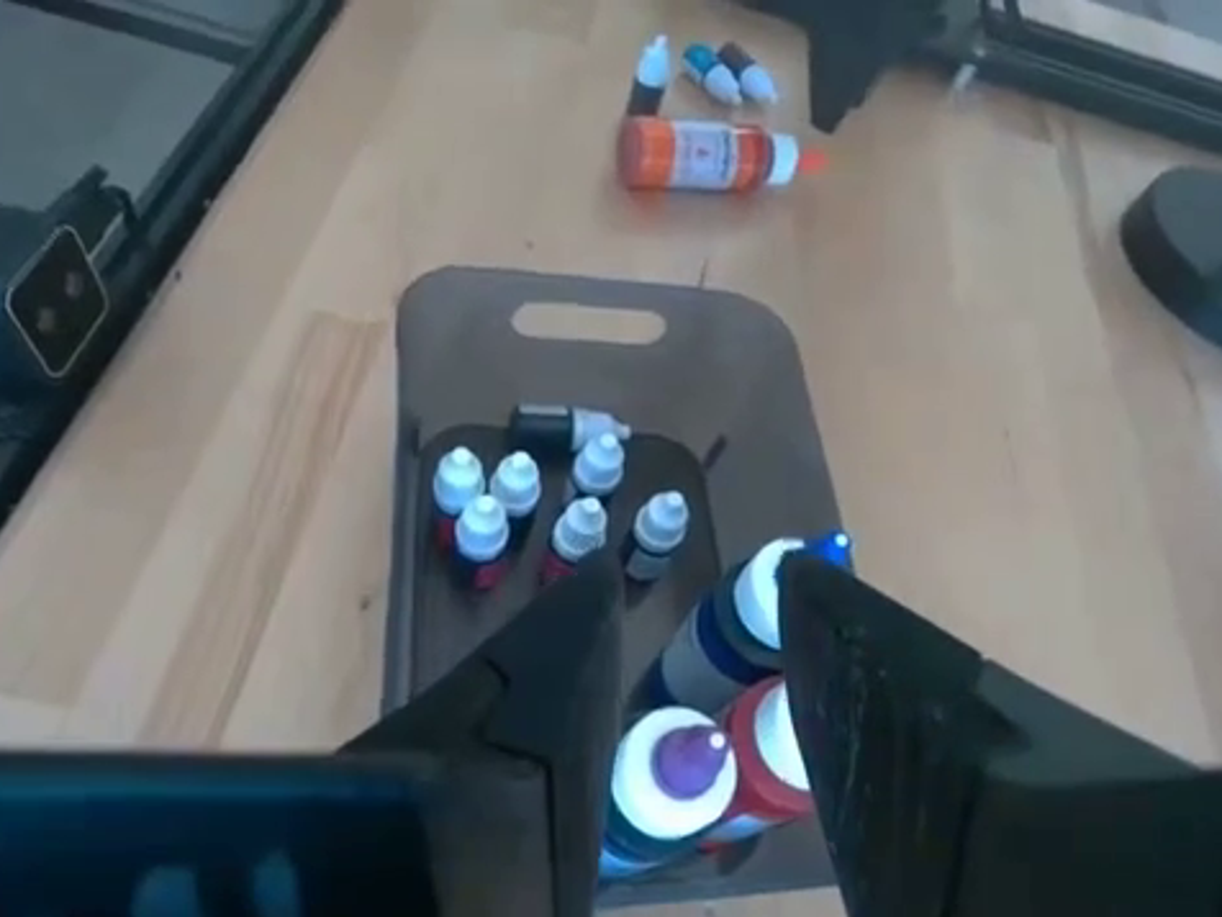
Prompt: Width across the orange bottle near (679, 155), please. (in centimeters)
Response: approximately 3.4 centimetres

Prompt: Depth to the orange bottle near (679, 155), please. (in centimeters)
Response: approximately 44.7 centimetres

